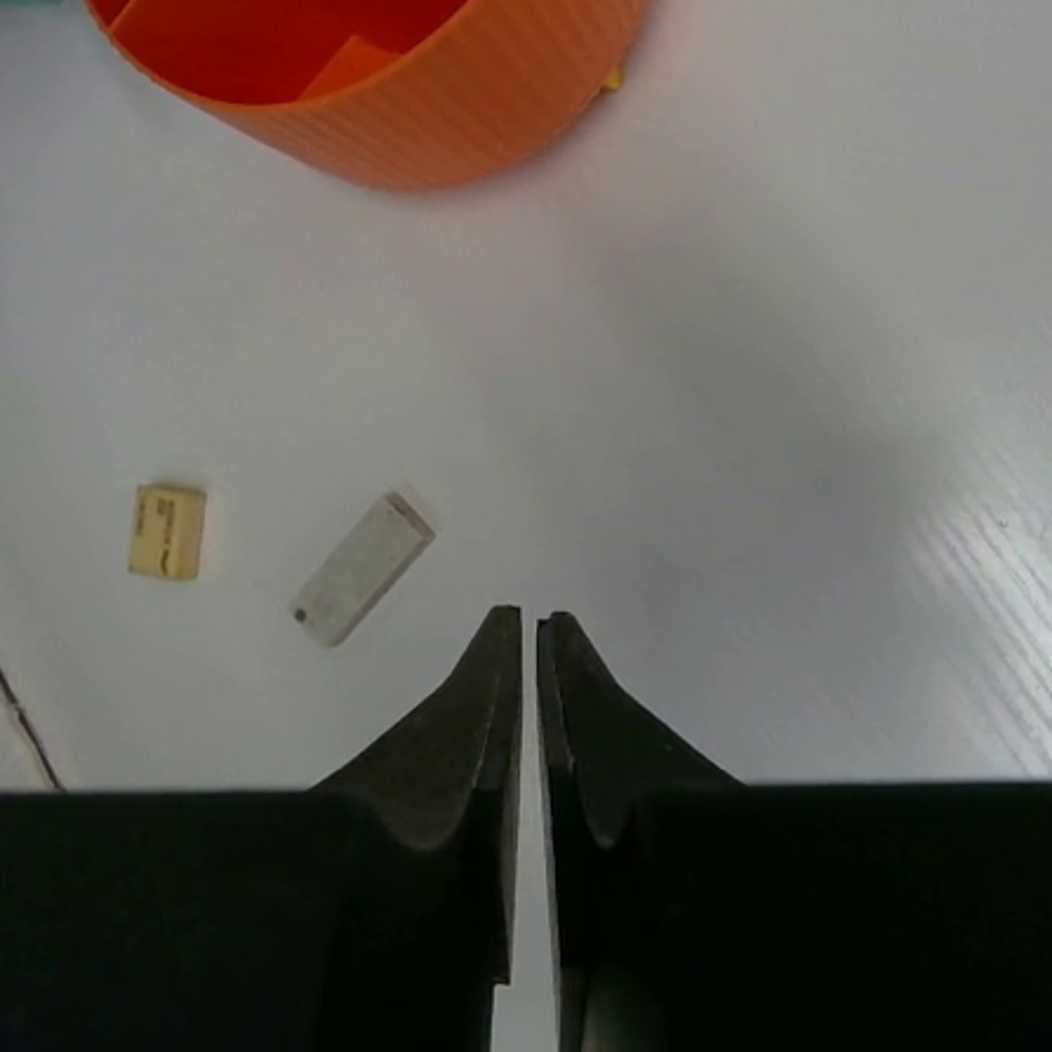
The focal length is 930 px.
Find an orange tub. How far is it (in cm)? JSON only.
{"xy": [457, 111], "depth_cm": 22.5}
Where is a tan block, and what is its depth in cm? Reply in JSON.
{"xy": [170, 530], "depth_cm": 33.1}
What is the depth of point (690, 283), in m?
0.278
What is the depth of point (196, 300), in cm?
33.8
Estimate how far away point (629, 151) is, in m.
0.284
